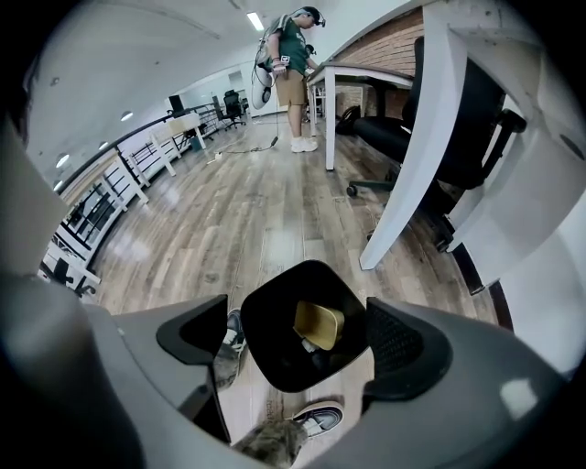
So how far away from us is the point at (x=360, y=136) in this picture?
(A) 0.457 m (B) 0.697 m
A

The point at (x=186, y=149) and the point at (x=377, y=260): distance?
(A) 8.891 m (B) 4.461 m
B

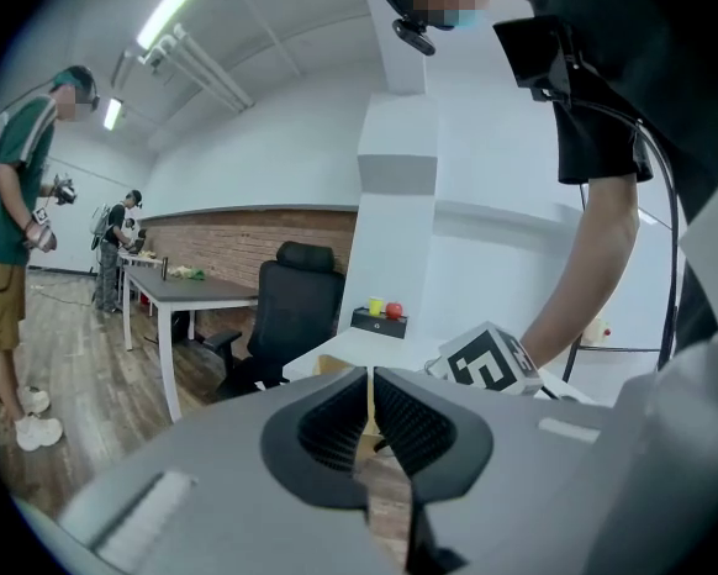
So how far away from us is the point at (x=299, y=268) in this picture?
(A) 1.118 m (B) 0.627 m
A

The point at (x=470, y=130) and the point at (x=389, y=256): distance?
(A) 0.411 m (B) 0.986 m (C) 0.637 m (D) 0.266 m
B

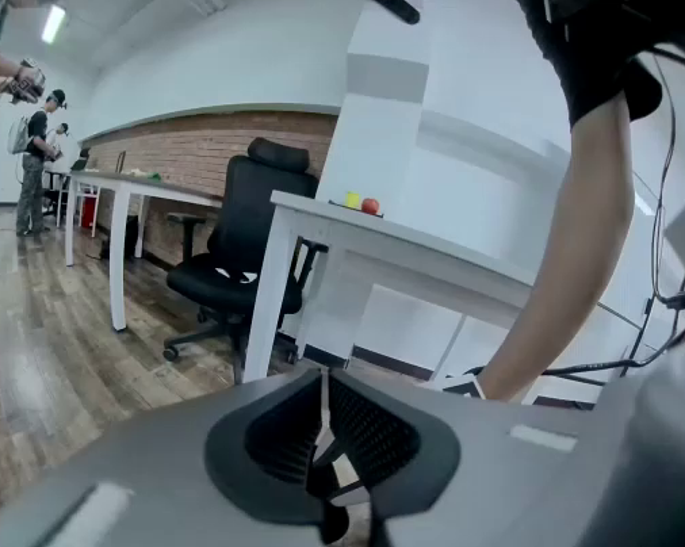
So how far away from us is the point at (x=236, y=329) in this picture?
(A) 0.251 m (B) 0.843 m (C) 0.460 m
B

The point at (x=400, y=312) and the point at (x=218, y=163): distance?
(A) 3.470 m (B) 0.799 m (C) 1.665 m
C

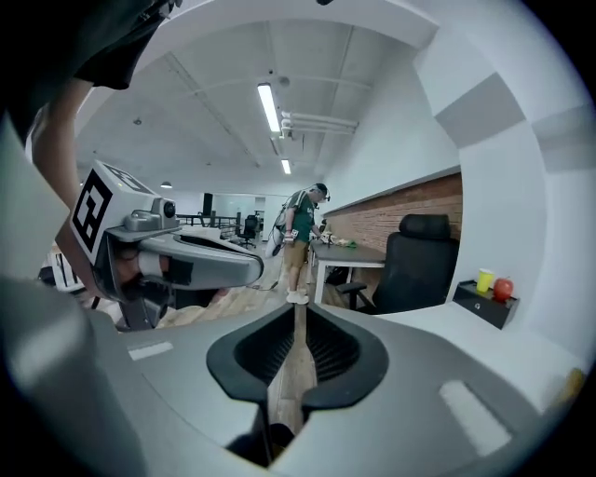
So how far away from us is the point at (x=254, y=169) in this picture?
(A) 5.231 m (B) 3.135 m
A

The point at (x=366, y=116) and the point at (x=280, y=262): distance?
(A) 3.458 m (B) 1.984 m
A

